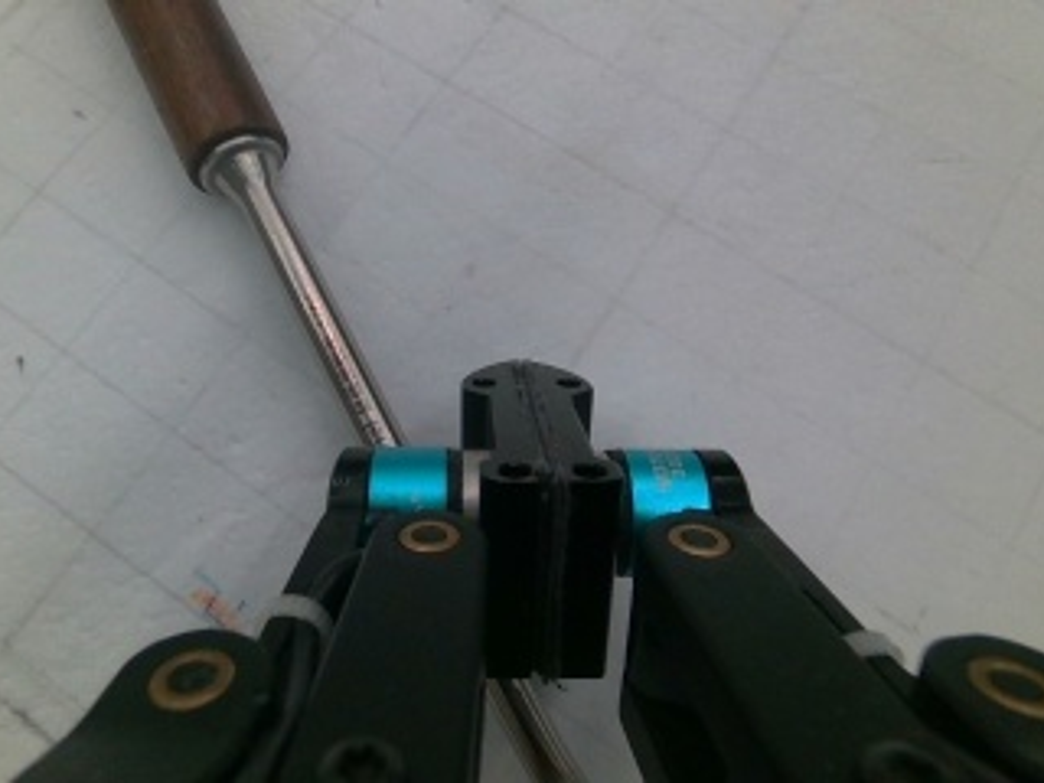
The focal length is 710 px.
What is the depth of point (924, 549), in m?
0.108
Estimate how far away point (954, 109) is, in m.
0.129
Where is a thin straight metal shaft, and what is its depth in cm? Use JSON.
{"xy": [239, 168], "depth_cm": 11.4}
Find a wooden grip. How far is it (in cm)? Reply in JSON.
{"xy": [187, 57], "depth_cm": 11.5}
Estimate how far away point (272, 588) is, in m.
0.106
